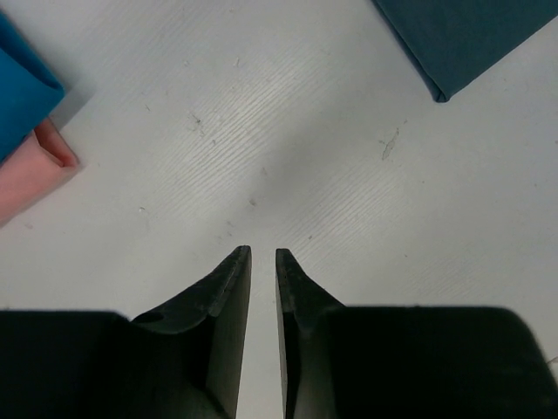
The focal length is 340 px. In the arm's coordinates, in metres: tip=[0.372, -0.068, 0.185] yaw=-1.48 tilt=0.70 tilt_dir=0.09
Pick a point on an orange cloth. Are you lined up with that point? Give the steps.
Orange cloth: at (44, 161)
Where the gripper would land if it went straight down: (269, 199)
Offset right in the picture ≈ -0.179 m
Offset up in the picture ≈ 0.036 m
Picture right, in the arm's axes = (cos(yaw), sin(yaw)) = (cos(-1.48), sin(-1.48)) = (0.091, -0.996)
Picture up, in the arm's axes = (-sin(yaw), cos(yaw)) = (0.996, 0.091)
Move = offset right * picture right + offset up * picture up = -0.179 * (0.091, -0.996) + 0.036 * (0.996, 0.091) = (0.020, 0.182) m
Target = tip + move = (0.372, -0.068) + (0.020, 0.182) = (0.392, 0.114) m
Length of the move = sqrt(0.020^2 + 0.182^2) = 0.183 m
Lined up (within 0.02 m)? 0.183 >= 0.02, so no
